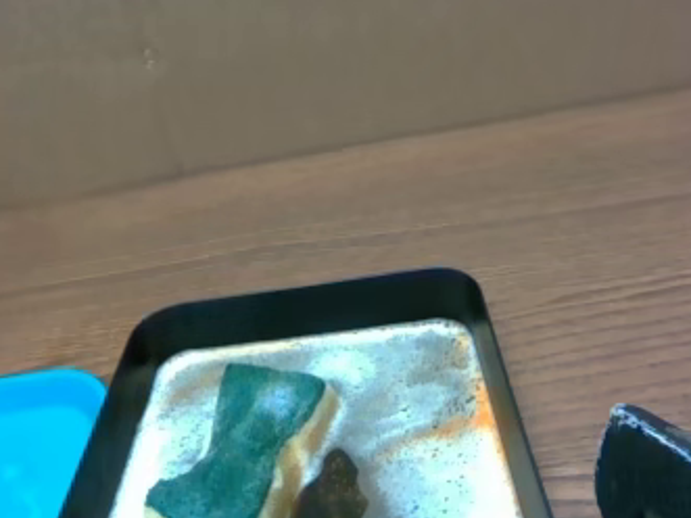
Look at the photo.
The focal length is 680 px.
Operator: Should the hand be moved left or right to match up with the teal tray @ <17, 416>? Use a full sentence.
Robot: Aligning the TCP with the teal tray @ <17, 416> requires a shift to the left.
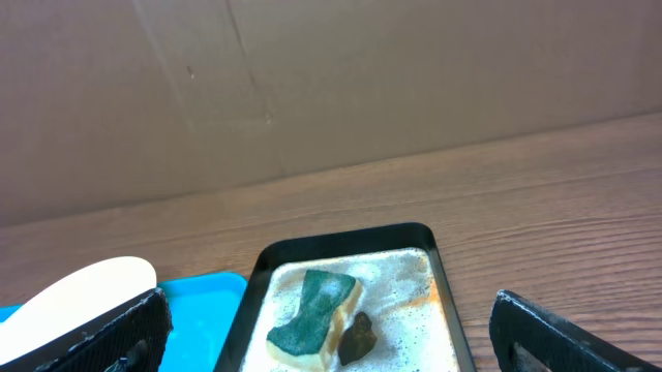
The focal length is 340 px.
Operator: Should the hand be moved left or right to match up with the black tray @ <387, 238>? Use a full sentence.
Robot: Aligning the TCP with the black tray @ <387, 238> requires a shift to the right.
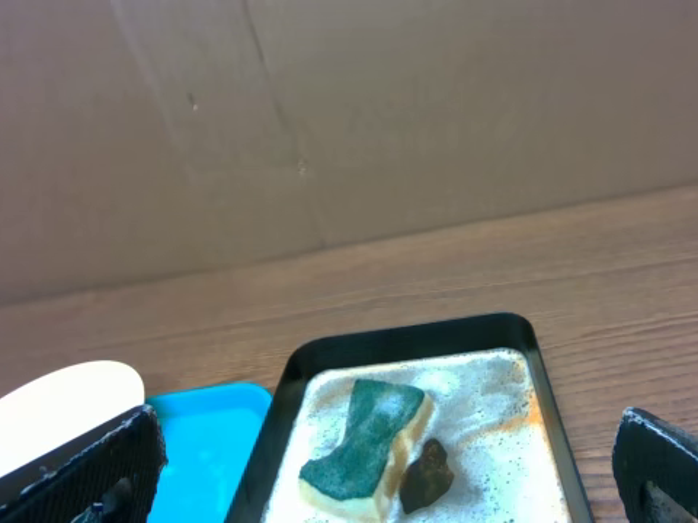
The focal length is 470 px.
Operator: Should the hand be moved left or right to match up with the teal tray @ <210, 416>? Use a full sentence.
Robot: Aligning the TCP with the teal tray @ <210, 416> requires a shift to the left.
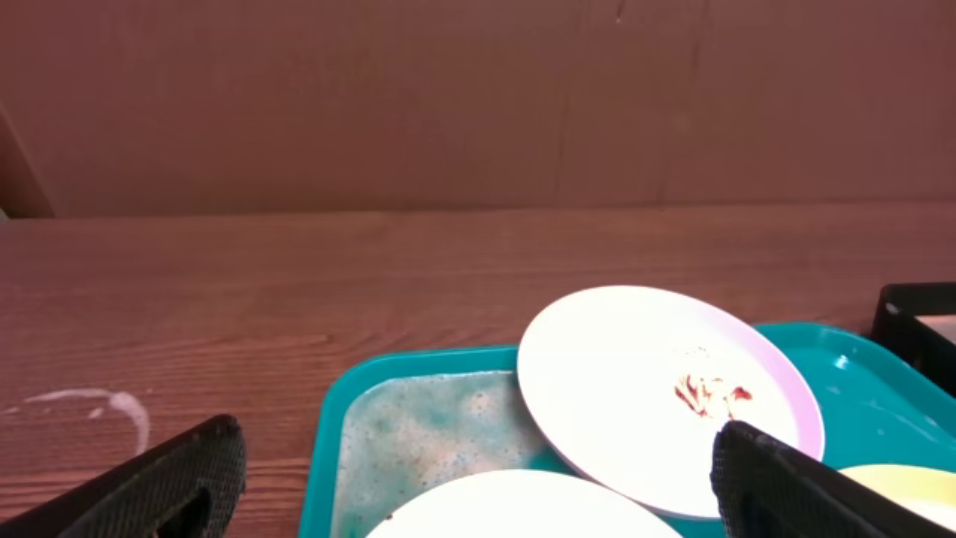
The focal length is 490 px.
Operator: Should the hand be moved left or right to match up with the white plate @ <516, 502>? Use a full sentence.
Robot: Aligning the TCP with the white plate @ <516, 502> requires a shift to the right.
